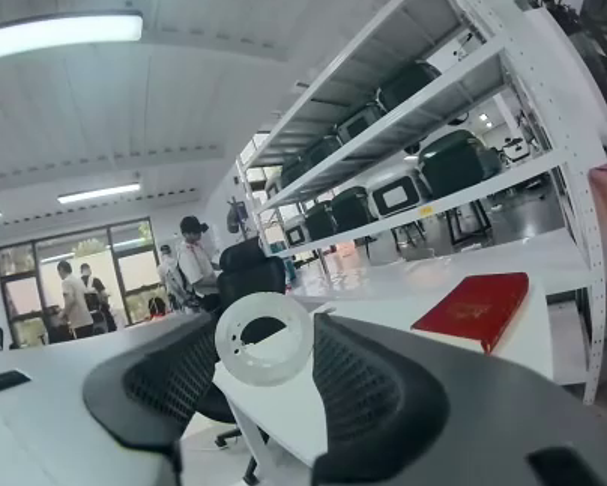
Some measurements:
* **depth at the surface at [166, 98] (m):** 1.92
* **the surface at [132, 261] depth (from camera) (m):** 4.19
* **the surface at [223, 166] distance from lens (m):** 3.96
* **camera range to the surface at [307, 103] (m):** 1.33
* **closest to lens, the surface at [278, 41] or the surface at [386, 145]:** surface at [386, 145]
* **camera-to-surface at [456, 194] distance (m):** 0.86
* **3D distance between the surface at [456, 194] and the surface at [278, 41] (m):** 2.25
